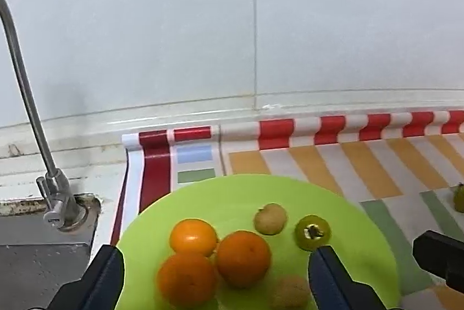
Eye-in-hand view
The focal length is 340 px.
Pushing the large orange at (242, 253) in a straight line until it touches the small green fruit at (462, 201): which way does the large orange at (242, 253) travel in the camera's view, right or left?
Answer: right
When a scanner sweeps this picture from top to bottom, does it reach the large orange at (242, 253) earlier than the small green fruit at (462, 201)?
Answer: no
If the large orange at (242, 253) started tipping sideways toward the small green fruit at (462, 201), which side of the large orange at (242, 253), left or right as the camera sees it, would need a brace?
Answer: right
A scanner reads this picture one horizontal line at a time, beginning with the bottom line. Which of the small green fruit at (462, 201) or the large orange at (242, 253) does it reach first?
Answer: the large orange
